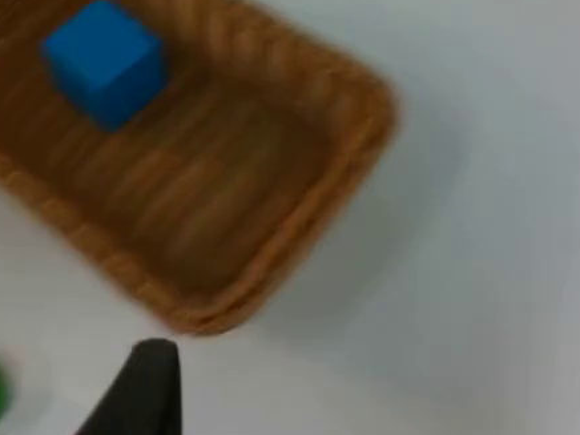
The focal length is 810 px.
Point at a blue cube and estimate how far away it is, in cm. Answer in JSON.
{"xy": [105, 60], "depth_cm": 45.9}
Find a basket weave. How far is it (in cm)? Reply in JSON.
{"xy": [197, 205], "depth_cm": 47.4}
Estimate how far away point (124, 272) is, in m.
0.404
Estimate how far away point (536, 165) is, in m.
0.495
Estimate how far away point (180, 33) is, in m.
0.530
